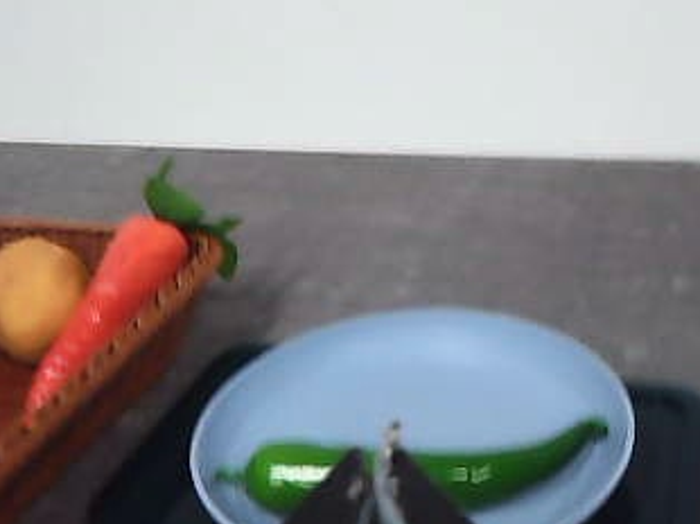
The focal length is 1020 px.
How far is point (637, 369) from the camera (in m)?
0.53
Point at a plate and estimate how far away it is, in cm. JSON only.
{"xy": [470, 378], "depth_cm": 52.1}
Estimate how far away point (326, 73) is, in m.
0.81
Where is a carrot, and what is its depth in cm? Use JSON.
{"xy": [147, 249], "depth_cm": 54.7}
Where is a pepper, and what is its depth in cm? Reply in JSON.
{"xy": [283, 473], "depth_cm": 43.2}
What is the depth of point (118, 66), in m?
0.87
